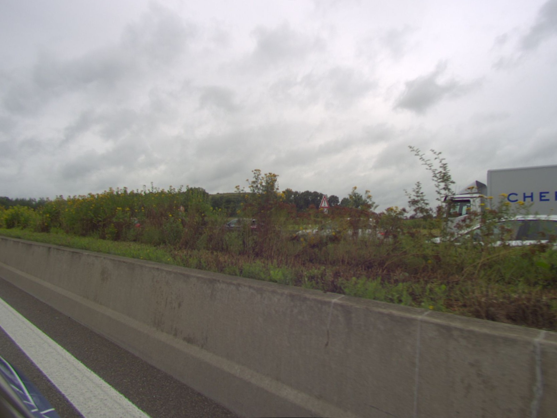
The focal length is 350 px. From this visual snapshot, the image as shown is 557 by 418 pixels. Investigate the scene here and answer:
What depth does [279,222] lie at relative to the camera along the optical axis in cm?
544

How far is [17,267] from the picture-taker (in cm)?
772

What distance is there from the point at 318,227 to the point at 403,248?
1459mm

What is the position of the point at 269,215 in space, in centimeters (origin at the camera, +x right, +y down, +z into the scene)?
(-12, 9, 501)

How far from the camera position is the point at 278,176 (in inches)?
193

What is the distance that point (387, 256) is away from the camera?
4463 millimetres

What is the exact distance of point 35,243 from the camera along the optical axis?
7506mm

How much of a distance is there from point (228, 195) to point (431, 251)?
345cm

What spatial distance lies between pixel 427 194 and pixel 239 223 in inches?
130

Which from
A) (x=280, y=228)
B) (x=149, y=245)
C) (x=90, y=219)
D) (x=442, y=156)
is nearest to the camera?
(x=442, y=156)

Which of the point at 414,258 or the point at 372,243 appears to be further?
the point at 372,243

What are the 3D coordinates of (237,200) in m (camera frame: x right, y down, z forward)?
(-0.67, -0.14, 5.81)

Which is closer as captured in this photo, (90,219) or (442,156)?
(442,156)

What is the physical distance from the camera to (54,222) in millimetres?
13166

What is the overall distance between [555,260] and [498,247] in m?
0.46

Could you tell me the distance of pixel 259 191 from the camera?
209 inches

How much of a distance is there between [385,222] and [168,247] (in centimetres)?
439

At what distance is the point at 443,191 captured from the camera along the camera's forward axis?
3.27 meters

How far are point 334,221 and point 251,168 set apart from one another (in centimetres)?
138

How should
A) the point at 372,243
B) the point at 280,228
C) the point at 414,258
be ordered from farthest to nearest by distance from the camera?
the point at 280,228 → the point at 372,243 → the point at 414,258

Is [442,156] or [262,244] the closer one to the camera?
[442,156]

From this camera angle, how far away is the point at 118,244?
711 cm

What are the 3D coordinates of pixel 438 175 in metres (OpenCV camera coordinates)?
(1.63, -0.33, 3.44)
